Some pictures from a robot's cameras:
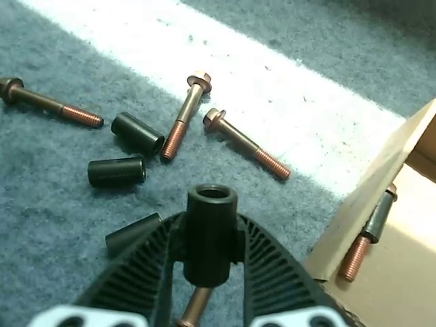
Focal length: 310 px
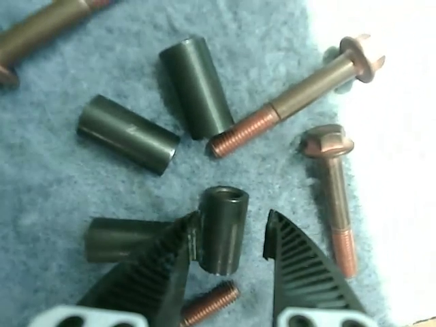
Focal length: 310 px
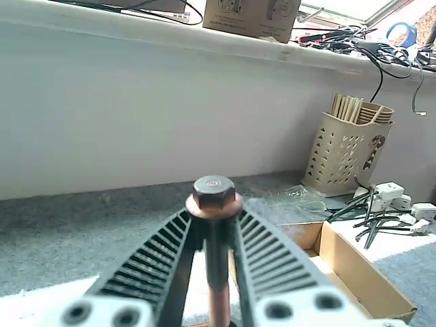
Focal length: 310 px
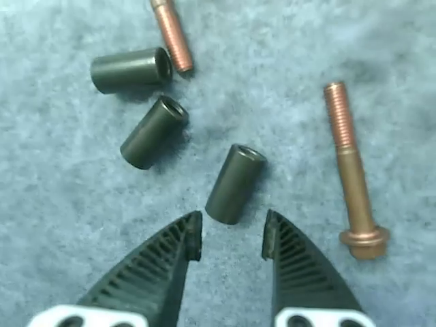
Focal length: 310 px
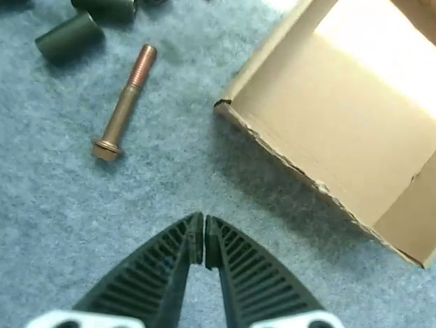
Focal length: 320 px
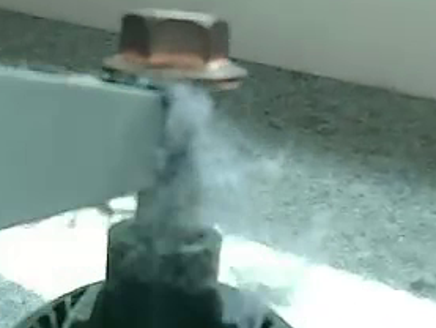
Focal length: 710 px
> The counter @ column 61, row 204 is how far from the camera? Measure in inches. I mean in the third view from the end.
It's 7.2 inches away.
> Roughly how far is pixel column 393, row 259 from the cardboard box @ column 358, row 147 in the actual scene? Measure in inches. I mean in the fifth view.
Approximately 3.5 inches.
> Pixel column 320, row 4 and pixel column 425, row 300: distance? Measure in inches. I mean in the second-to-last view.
~9.2 inches
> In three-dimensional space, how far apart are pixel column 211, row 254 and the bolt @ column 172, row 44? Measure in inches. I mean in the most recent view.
About 1.3 inches apart.
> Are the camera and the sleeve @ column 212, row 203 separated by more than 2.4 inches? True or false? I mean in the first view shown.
True
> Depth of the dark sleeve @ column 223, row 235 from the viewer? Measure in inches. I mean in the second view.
Around 4.9 inches.
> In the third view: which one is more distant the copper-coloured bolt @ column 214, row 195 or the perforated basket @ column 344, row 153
The farther one is the perforated basket.
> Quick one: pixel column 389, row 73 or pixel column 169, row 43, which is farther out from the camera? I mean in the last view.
Pixel column 389, row 73 is deeper.
